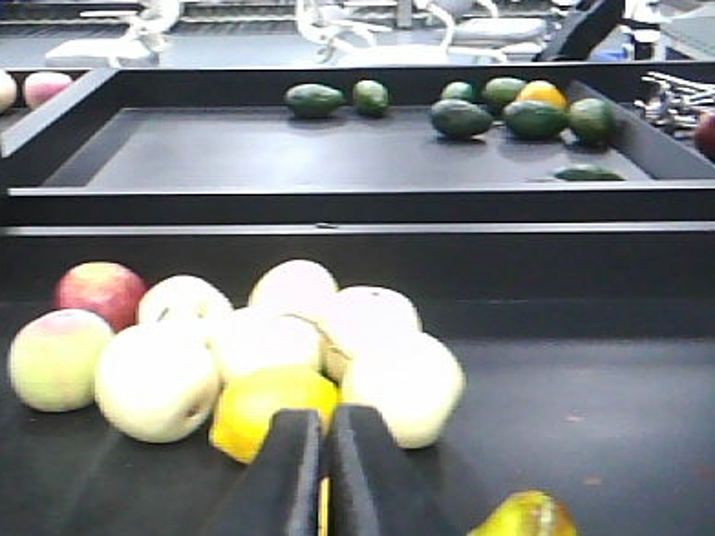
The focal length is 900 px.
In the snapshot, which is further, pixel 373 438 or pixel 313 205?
pixel 313 205

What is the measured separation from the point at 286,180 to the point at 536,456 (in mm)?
655

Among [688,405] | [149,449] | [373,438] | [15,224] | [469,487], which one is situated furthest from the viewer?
[15,224]

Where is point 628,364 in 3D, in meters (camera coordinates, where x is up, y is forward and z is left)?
(-0.078, 0.744, -0.217)

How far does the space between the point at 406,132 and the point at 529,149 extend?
0.655 feet

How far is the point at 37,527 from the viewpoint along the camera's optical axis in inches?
21.97

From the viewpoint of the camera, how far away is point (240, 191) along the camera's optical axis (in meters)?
0.93

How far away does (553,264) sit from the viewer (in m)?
0.85

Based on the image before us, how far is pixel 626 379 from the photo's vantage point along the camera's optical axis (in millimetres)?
723

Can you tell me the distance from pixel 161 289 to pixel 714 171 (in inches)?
26.74

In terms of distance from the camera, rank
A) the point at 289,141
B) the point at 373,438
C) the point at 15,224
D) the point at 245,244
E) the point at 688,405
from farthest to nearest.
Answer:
the point at 289,141 → the point at 15,224 → the point at 245,244 → the point at 688,405 → the point at 373,438

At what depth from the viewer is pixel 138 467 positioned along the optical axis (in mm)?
617

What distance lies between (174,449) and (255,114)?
0.99 metres

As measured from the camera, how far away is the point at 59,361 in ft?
2.15

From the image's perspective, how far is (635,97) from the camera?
1593 millimetres

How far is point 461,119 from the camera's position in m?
1.36

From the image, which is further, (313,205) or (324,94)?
(324,94)

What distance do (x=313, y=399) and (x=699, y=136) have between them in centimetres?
84.5

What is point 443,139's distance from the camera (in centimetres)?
138.4

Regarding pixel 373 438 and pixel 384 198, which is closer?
pixel 373 438

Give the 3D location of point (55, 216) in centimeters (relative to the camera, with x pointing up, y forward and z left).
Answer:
(5.4, 93.6, 31.6)

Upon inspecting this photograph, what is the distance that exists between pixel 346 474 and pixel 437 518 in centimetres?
1.4

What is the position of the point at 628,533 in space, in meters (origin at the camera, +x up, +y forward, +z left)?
(-0.158, 0.555, -0.161)
